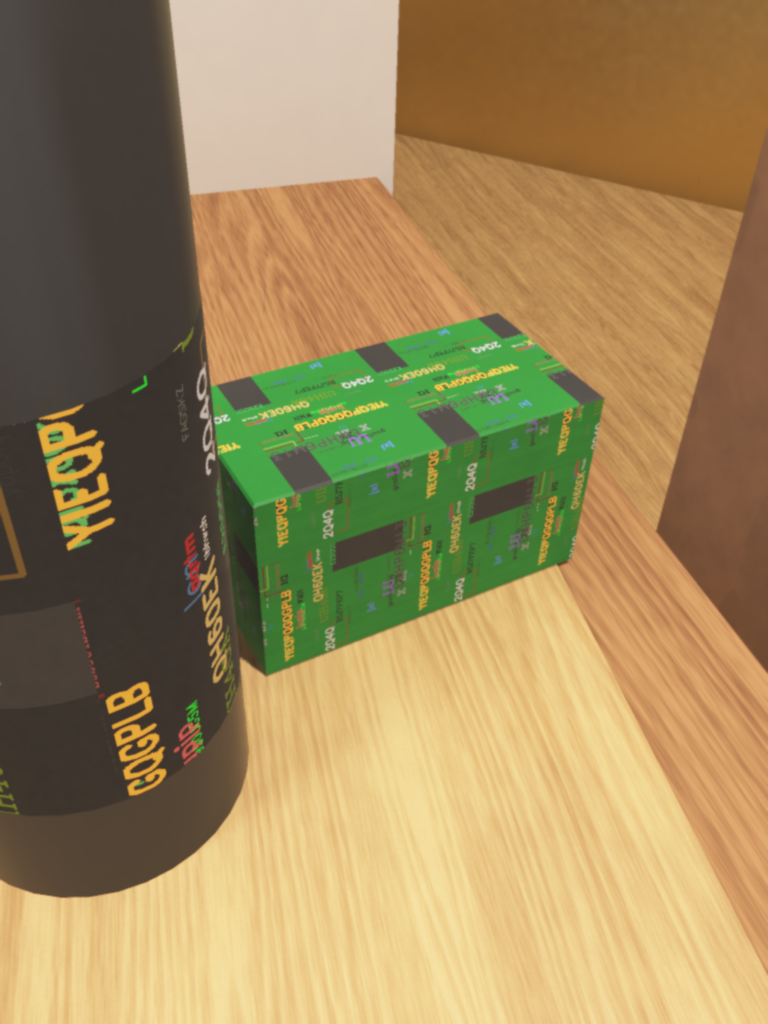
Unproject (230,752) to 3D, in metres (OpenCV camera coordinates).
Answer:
(-0.043, 0.068, 0.274)

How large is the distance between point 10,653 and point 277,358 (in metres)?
0.30

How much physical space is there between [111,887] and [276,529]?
0.355 feet

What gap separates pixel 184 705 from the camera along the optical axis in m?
0.24

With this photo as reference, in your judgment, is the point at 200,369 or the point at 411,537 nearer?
the point at 200,369

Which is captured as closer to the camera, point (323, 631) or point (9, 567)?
point (9, 567)

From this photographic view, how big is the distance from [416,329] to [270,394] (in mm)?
203

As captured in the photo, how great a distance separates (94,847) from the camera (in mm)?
251

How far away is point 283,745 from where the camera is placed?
305 millimetres

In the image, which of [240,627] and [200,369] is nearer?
[200,369]

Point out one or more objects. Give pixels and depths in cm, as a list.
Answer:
- box (397, 482): 30.1 cm

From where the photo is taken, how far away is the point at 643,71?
2352mm

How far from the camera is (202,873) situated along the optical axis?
0.891 ft

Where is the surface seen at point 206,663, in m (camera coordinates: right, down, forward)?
(-0.044, 0.038, 0.241)

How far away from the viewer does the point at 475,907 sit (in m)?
0.27

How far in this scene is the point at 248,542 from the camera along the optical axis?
0.964 feet

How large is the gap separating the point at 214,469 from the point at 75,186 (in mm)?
82

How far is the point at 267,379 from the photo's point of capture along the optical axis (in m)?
0.33
